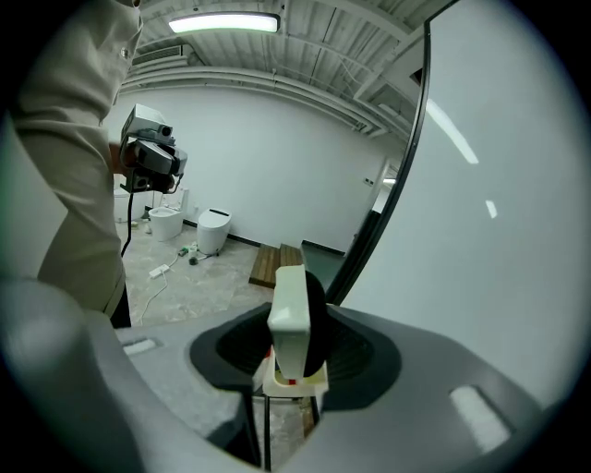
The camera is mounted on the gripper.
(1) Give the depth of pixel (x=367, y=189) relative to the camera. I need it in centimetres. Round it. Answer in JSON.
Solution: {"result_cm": 227}
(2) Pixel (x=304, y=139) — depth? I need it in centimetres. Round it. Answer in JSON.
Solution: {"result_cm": 193}
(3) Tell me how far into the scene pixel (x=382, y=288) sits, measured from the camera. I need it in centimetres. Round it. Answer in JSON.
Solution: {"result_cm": 14}
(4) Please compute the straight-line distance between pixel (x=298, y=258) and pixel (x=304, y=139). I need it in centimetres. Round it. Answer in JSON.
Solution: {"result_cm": 187}
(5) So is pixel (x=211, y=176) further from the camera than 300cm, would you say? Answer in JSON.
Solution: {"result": false}
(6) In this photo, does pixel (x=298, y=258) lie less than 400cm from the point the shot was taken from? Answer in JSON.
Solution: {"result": true}
